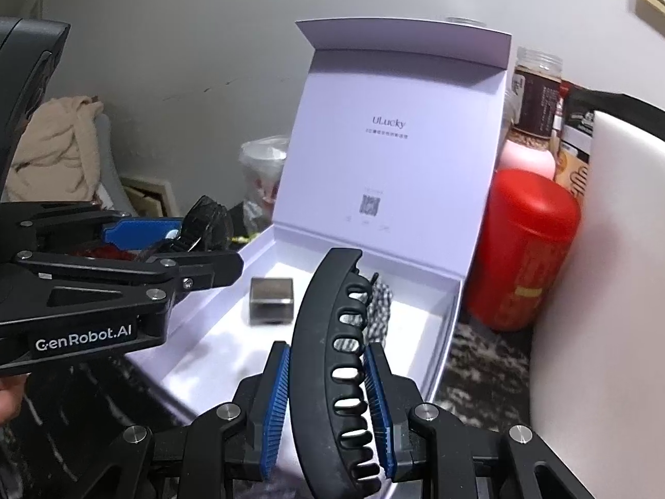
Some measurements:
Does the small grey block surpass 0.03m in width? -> Yes.
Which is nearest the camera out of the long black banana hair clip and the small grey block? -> The long black banana hair clip is in front.
